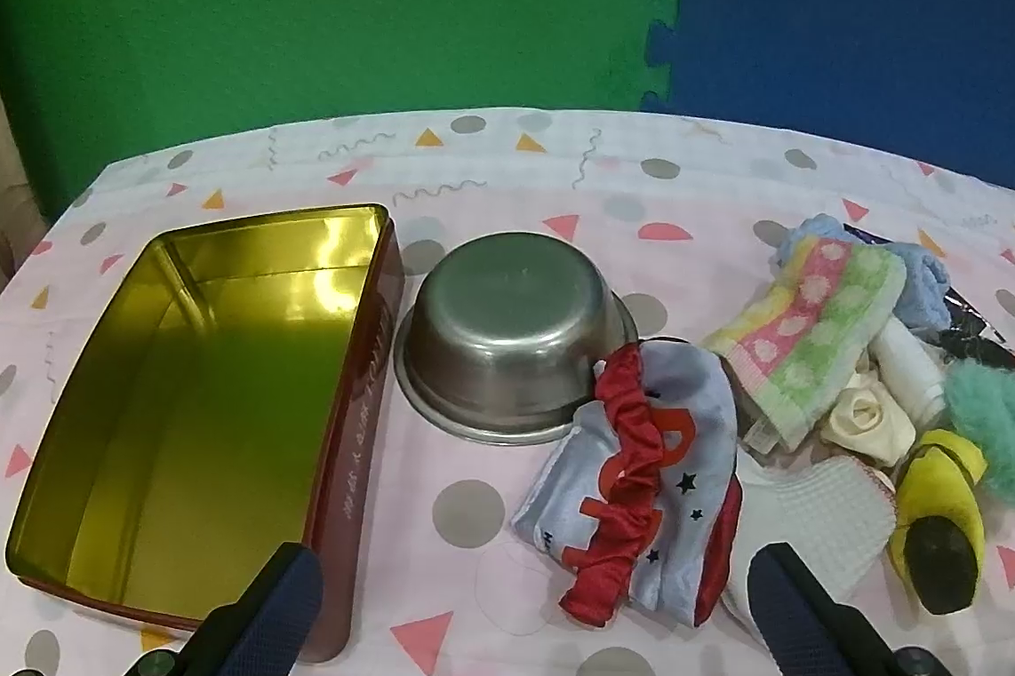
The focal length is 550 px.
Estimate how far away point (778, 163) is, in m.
0.404
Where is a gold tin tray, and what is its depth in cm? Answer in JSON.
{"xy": [210, 434], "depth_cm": 25.5}
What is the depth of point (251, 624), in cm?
7.6
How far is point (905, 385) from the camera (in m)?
0.225
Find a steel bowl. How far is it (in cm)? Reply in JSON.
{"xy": [506, 330], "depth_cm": 24.4}
